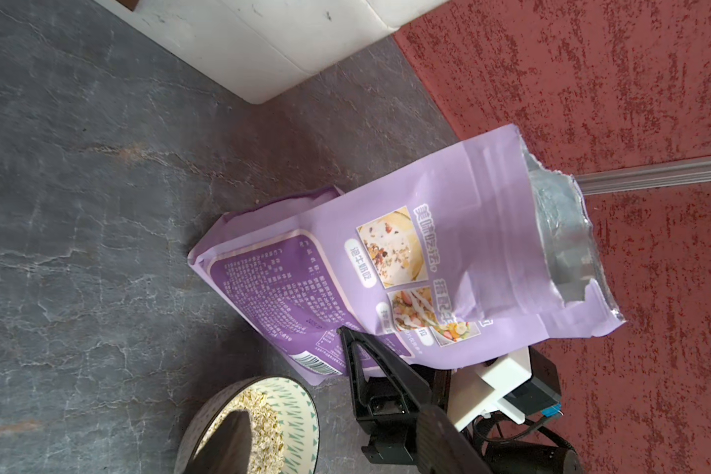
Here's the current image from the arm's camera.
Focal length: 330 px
[request] For alignment with the breakfast bowl at column 297, row 417, is a left correction of the hand required?
1. Yes
2. No
[reply] 1
[request] The breakfast bowl at column 297, row 417 — how far ahead of the fingertips along the approach axis?
1. 4.9 inches
2. 9.6 inches
3. 1.3 inches
4. 2.5 inches
[reply] 1
